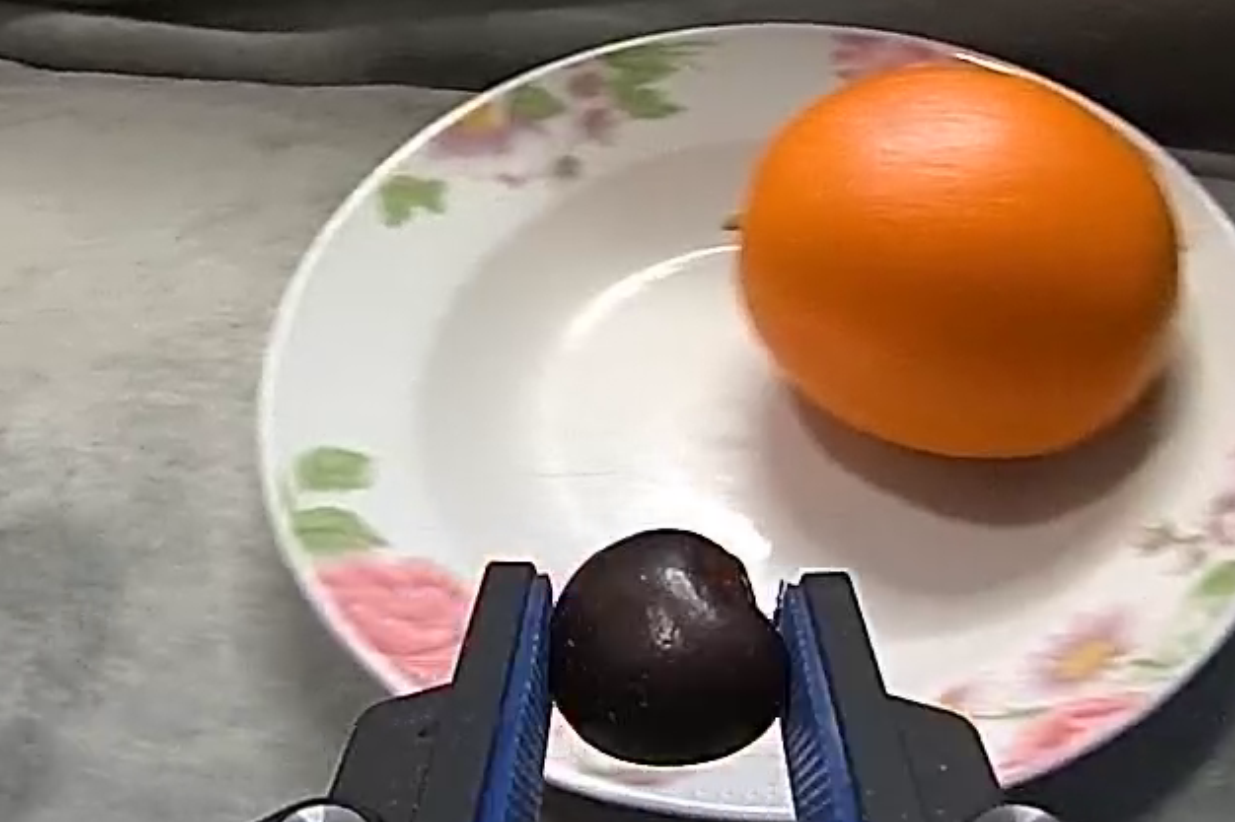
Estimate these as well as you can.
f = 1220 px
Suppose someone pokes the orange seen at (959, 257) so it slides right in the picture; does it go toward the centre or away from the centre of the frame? away from the centre
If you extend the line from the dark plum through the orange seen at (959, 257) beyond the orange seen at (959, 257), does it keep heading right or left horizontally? right
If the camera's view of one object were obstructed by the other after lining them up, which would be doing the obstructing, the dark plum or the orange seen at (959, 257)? the dark plum
